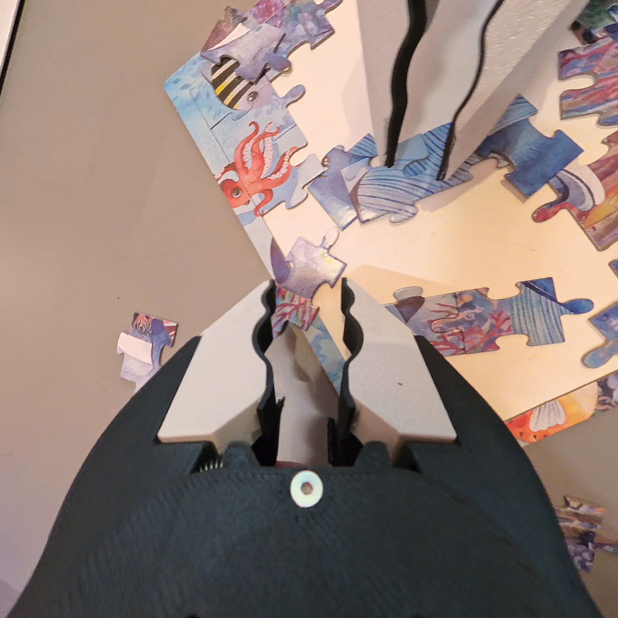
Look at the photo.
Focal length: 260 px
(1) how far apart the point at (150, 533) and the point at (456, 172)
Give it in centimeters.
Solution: around 18.4 cm
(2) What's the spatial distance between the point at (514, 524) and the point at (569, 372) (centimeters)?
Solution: around 12.8 cm
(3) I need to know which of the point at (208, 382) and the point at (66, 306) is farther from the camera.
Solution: the point at (66, 306)
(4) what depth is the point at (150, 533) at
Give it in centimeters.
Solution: around 4.4 cm
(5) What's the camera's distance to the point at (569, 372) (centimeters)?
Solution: around 13.3 cm
